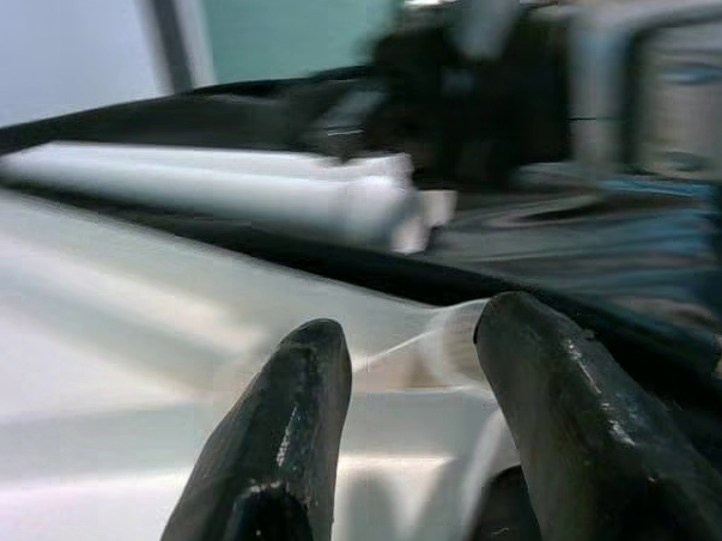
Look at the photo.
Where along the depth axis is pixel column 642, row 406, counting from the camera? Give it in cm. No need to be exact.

6

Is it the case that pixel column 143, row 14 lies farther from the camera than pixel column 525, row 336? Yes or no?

yes

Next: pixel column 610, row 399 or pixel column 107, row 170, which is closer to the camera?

pixel column 610, row 399

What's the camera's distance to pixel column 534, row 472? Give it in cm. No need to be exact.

7

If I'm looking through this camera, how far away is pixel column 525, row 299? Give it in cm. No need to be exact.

9

